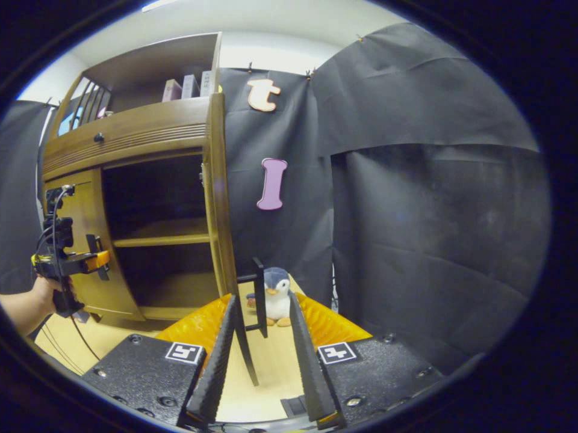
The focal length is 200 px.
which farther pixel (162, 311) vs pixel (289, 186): pixel (289, 186)
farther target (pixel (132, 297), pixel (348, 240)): pixel (348, 240)
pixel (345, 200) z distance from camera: 0.918 m
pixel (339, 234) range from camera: 1.006 m
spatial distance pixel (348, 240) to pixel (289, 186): 0.466 m
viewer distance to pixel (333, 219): 1.107 m
